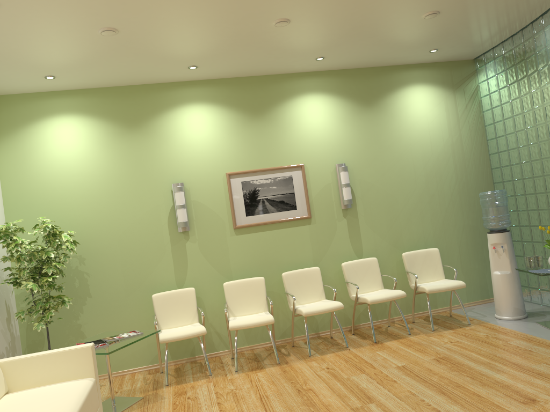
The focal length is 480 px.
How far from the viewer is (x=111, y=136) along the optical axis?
5.59 metres

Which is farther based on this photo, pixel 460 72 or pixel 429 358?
pixel 460 72

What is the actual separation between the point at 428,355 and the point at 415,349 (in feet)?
0.81

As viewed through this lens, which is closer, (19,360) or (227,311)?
(19,360)

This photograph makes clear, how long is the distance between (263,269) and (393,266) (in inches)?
68.3

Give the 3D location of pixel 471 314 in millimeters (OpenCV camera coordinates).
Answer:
(2474, 1367, 5987)

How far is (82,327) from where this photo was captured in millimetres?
5417

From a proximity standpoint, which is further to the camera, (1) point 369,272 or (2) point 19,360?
(1) point 369,272

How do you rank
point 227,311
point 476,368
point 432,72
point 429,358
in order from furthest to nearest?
point 432,72, point 227,311, point 429,358, point 476,368

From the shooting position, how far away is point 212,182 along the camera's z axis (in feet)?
19.0

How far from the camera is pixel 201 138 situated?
5.80 meters

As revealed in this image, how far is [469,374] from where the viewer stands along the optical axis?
405 centimetres

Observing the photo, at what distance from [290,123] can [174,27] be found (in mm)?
2193

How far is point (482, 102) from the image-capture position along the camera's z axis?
6581 mm

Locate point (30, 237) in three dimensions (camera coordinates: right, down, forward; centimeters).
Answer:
(-275, 35, 535)

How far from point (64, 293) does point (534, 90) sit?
232 inches

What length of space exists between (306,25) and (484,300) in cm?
436

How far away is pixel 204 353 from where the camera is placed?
16.6ft

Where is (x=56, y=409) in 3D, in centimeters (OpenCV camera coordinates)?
(-142, 132, 310)

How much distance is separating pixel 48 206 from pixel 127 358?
6.43 feet

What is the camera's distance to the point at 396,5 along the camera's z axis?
4417 mm

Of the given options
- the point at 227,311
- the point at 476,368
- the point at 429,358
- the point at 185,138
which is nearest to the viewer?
the point at 476,368

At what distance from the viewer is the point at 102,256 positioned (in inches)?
217
